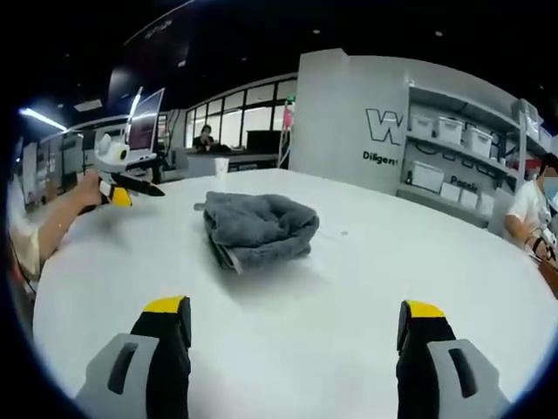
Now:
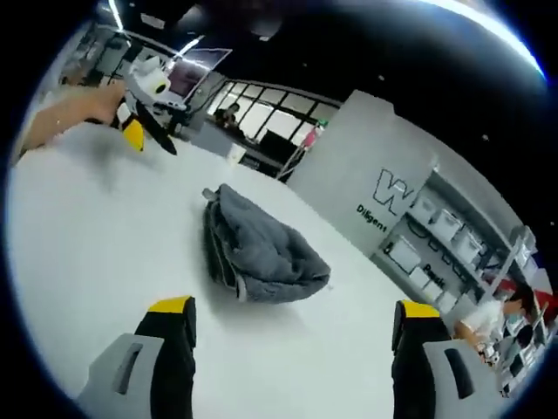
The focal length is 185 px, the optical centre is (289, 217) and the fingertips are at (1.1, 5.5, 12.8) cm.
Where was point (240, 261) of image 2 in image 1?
[222, 237]
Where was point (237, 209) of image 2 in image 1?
[219, 203]
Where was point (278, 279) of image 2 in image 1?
[269, 240]
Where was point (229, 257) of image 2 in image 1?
[217, 241]
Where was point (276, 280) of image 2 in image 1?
[267, 241]
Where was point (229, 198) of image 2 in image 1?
[213, 200]
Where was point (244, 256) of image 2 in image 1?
[224, 231]
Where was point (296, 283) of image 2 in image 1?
[289, 237]
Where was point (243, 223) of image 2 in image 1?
[220, 210]
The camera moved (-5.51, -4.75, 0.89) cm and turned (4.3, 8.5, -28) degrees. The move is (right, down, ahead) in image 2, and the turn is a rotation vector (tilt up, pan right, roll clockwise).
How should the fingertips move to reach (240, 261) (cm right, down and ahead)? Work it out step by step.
Match in image 1: (222, 237)
Lens distortion: small
Corrected for the turn = (222, 237) rotated by (-4.3, -8.5, 28) degrees = (184, 209)
Parallax in x = 184 − 240 = -56 px
Pixels from centre = 184 − 289 = -105 px
Depth = (focal length × move right − pixels from centre × move ahead) / parallax = (185 × (-5.51) − (-105) × 0.89) / (-56) = (-1019.35 − (-93.45)) / (-56) = -925.9 / (-56) = 16.5 cm
Right of the camera ≈ -4.5 cm
Down from the camera ≈ 4.1 cm
Offset = (right, down, depth) − fingertips = (-4.5, 4.1, 16.5) − (1.1, 5.5, 12.8) = (-5.6, -1.4, 3.7) cm
Between the fingers? no
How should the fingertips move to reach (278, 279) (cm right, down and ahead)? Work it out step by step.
Match in image 1: (269, 240)
Lens distortion: small
Corrected for the turn = (269, 240) rotated by (-4.3, -8.5, 28) degrees = (229, 235)
Parallax in x = 229 − 278 = -49 px
Pixels from centre = 229 − 289 = -60 px
Depth = (focal length × move right − pixels from centre × move ahead) / parallax = (185 × (-5.51) − (-60) × 0.89) / (-49) = (-1019.35 − (-53.4)) / (-49) = -965.95 / (-49) = 19.7 cm
Right of the camera ≈ -1.2 cm
Down from the camera ≈ 6.9 cm
Offset = (right, down, depth) − fingertips = (-1.2, 6.9, 19.7) − (1.1, 5.5, 12.8) = (-2.3, 1.4, 6.9) cm
Between the fingers? no
